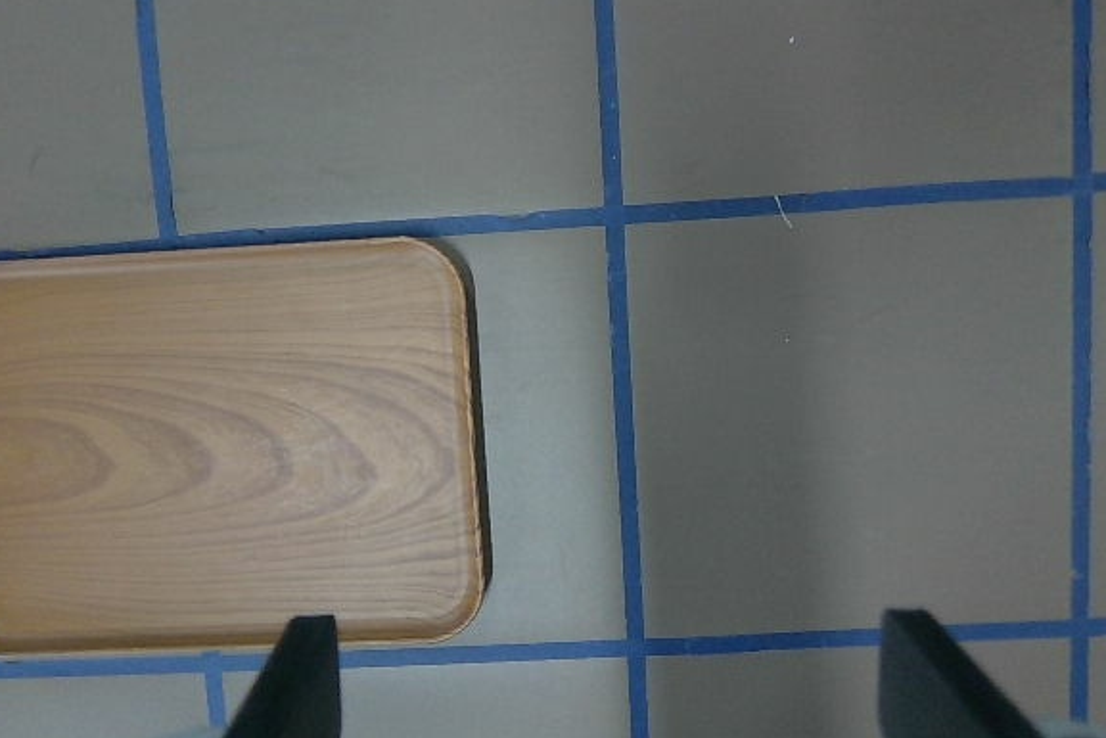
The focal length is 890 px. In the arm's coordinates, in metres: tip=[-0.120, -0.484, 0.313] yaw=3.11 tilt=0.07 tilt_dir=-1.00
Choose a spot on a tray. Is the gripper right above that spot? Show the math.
Tray: at (211, 445)
Spot straight below the gripper: (586, 388)
Gap right in the image ≈ -0.210 m
Gap up in the image ≈ -0.029 m
Image right, in the arm's axes = (cos(yaw), sin(yaw)) = (cos(3.11), sin(3.11)) = (-1.000, 0.032)
Image up, in the arm's axes = (-sin(yaw), cos(yaw)) = (-0.032, -1.000)
Move = gap right · image right + gap up · image up = -0.210 · (-1.000, 0.032) + (-0.029) · (-0.032, -1.000) = (0.211, 0.022) m
Goal = tip + move = (-0.120, -0.484) + (0.211, 0.022) = (0.091, -0.462) m
Length of the move = √(0.211² + 0.022²) = 0.212 m
Lined up (within 0.02 m)? 0.212 ≥ 0.02, so no
